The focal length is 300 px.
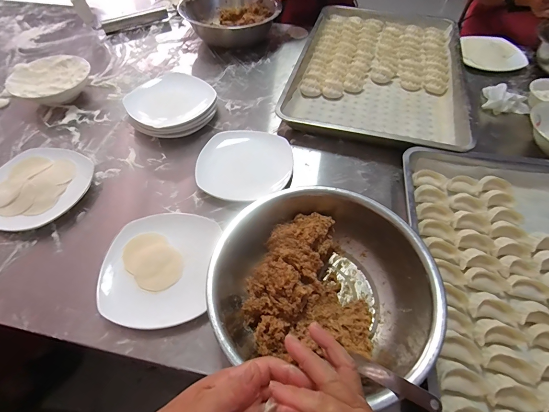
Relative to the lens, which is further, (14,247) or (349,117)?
(349,117)

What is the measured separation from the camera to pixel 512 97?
0.655 metres

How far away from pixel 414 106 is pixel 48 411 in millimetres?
1225

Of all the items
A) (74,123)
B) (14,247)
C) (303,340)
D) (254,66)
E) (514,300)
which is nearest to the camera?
(303,340)

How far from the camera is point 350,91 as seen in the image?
708mm

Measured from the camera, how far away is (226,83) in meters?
0.749

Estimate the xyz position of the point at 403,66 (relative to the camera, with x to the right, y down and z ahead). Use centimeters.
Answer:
(32.9, -35.6, 76.4)

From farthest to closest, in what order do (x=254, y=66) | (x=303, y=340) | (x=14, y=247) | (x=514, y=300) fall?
(x=254, y=66) > (x=14, y=247) > (x=514, y=300) > (x=303, y=340)

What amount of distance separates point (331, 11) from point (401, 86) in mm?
361

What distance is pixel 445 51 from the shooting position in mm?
782

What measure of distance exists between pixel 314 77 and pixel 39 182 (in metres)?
0.612

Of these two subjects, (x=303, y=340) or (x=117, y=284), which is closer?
(x=303, y=340)

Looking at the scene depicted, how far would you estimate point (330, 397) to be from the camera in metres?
0.236

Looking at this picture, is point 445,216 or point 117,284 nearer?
point 117,284

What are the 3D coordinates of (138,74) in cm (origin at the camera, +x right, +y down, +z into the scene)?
(-34.8, -33.6, 76.6)

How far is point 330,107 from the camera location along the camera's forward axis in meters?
0.687

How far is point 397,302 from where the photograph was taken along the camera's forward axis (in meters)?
0.407

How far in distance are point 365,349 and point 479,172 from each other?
392 millimetres

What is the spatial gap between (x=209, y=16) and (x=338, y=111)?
54.3 centimetres

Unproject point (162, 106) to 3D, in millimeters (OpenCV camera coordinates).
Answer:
(-232, -207, 619)

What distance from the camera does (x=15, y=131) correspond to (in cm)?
64.0

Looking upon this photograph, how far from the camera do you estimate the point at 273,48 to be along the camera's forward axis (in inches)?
33.58

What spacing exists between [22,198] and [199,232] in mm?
317
